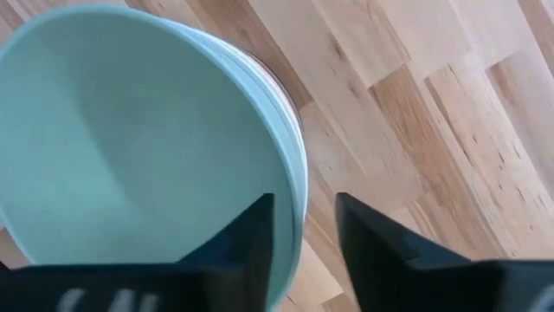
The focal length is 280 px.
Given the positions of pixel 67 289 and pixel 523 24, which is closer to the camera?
pixel 67 289

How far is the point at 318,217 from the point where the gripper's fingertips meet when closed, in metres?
0.19

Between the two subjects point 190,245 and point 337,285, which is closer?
point 190,245

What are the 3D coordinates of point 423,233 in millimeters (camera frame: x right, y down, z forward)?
(151, 82, 298)

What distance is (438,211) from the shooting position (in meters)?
0.29

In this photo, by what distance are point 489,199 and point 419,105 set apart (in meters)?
0.13

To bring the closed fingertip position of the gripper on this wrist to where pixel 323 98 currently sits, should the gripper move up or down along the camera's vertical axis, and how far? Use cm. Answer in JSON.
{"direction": "up", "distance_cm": 7.3}

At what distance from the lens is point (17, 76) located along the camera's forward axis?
12.9 centimetres

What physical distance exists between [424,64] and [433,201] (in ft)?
0.45

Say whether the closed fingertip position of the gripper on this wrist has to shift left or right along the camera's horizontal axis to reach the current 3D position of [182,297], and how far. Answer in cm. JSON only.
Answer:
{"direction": "left", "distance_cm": 2.4}

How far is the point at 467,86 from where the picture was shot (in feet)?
0.84

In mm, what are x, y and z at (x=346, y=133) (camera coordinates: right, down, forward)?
(62, -22, 271)

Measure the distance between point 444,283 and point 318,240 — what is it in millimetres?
267

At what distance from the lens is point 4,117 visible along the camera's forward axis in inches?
5.25

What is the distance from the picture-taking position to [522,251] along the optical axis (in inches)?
11.84

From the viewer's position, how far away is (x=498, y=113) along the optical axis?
261 millimetres

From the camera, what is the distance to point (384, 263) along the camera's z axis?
0.07 meters

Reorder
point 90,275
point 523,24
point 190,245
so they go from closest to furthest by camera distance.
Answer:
point 90,275
point 190,245
point 523,24

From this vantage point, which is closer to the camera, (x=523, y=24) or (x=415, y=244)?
(x=415, y=244)

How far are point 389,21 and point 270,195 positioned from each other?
8.42 inches

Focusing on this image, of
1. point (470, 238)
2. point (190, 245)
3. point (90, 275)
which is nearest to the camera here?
point (90, 275)

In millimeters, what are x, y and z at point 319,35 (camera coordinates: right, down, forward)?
(34, -106, 249)

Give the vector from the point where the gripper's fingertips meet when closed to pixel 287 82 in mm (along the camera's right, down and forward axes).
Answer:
(-5, -87, 152)

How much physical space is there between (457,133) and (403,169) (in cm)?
5.9

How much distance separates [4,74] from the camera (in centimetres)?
12.5

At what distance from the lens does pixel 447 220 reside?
29.4 centimetres

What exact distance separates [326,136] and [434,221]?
0.15m
